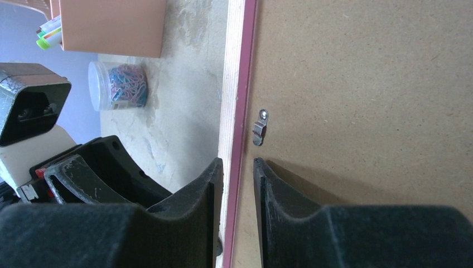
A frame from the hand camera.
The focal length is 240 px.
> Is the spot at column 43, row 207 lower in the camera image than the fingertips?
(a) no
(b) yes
(b) yes
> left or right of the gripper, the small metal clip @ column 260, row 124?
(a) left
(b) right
(b) right
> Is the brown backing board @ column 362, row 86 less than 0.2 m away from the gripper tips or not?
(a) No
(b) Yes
(b) Yes
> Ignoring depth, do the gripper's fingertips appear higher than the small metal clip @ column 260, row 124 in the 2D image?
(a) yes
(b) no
(b) no
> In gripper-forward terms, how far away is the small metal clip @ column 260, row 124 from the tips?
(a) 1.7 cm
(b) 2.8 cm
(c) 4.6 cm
(a) 1.7 cm
